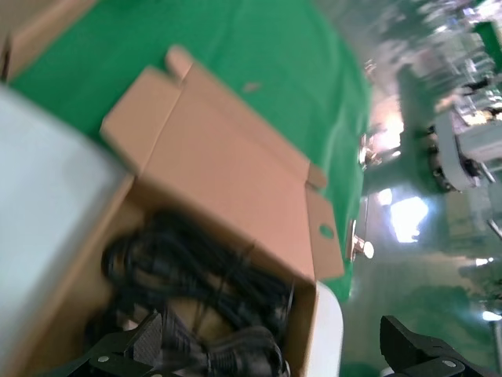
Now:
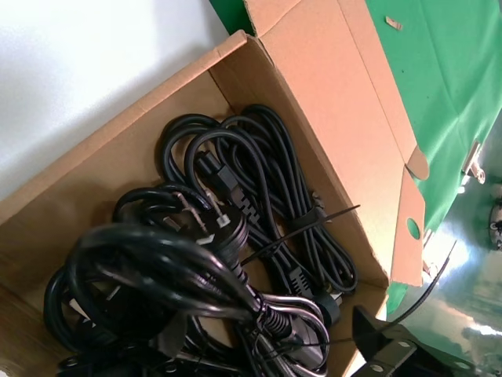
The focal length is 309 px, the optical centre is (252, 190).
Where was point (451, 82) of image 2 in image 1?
[319, 102]
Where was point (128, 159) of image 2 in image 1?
[84, 284]
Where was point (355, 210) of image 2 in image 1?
[265, 245]
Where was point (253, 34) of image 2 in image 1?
[139, 167]
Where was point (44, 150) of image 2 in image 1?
[21, 308]
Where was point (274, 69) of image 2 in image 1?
[162, 184]
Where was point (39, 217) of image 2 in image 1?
[34, 356]
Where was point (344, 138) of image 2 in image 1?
[238, 196]
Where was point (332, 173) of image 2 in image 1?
[235, 229]
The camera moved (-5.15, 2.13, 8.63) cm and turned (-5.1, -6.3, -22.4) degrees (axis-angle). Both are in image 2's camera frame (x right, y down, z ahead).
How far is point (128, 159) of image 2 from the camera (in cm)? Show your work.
In image 1: (84, 284)
Lens distortion: small
Corrected for the turn = (84, 284) rotated by (5.1, 6.3, 22.4) degrees = (111, 192)
Disparity in y = 192 - 159 = 33 px
Pixels from centre = 192 - 190 = 2 px
Depth = (focal length × move down - pixels from centre × move ahead) / disparity = (309 × 2.13 - 2 × 8.63) / 33 = (658.17 - 17.26) / 33 = 640.91 / 33 = 19.4 cm
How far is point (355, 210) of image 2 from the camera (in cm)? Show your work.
In image 1: (265, 245)
Lens distortion: small
Corrected for the turn = (265, 245) rotated by (5.1, 6.3, 22.4) degrees = (281, 225)
Disparity in x = 281 - 355 = -74 px
Pixels from centre = 281 - 252 = 29 px
Depth = (focal length × move right - pixels from centre × move ahead) / disparity = (309 × (-5.15) - 29 × 8.63) / (-74) = (-1591.35 - 250.27) / (-74) = -1841.62 / (-74) = 24.9 cm
